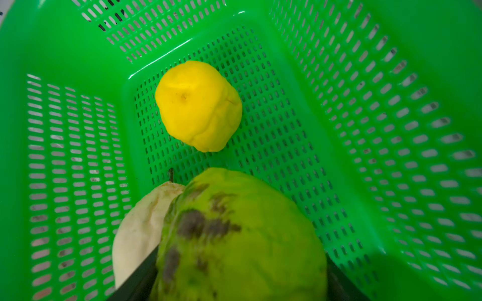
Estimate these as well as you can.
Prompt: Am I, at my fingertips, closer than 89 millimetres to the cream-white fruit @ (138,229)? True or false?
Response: True.

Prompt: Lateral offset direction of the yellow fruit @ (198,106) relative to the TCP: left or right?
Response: left

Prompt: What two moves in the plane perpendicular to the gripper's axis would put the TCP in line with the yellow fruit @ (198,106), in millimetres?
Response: left 26; up 58

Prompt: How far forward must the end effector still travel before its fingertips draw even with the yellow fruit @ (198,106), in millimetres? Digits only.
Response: 60

